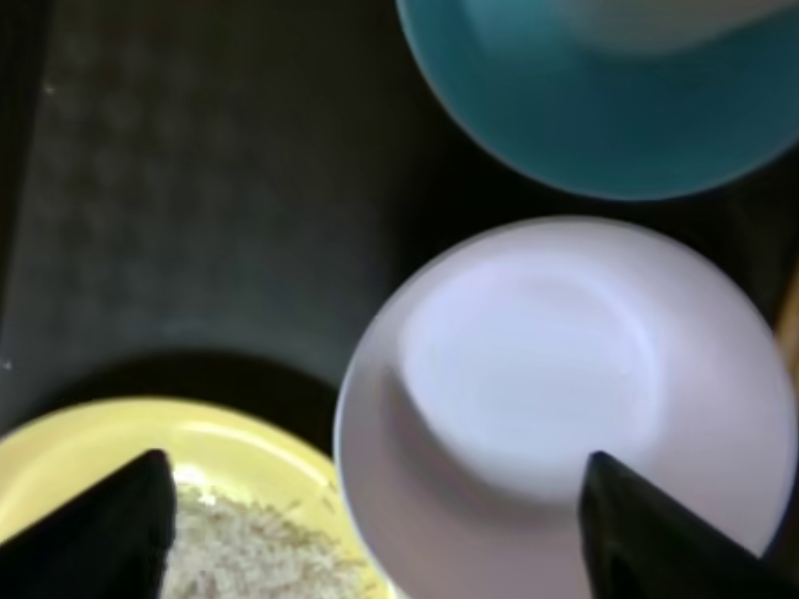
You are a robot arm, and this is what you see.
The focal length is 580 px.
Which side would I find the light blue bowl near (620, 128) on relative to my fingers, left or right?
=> right
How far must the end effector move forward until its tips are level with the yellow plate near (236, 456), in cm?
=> 8.4 centimetres
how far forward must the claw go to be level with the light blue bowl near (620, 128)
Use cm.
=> 11.4 centimetres
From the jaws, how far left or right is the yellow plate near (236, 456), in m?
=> left 0.046 metres
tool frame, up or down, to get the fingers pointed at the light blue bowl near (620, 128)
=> up
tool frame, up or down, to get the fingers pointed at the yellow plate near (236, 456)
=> down
